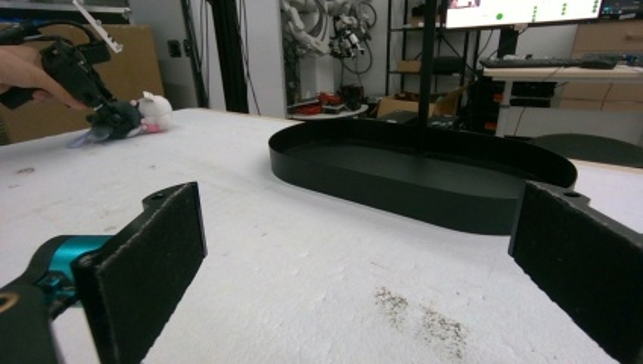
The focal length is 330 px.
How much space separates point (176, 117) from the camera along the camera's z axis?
0.652 m

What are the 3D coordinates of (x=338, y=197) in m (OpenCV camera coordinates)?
(0.016, 0.015, 0.296)

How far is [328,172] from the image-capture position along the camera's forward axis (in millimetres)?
292

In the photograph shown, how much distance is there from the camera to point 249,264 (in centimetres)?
21.5

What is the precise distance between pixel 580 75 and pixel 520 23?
443 mm

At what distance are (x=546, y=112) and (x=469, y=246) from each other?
1756mm

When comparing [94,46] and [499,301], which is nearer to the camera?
[499,301]

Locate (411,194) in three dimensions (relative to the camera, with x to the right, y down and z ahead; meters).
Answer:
(0.069, 0.010, 0.251)

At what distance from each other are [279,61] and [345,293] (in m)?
2.524

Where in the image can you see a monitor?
[523,9]

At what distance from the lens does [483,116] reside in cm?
206.6

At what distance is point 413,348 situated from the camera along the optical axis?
0.500 feet

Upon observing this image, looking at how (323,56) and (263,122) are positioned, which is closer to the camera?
(263,122)

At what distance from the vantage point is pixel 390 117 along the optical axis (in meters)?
1.816

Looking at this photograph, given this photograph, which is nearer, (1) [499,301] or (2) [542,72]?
(1) [499,301]

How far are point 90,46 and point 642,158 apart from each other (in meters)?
1.244

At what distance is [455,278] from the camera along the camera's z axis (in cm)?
19.4

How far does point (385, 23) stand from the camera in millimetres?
3162
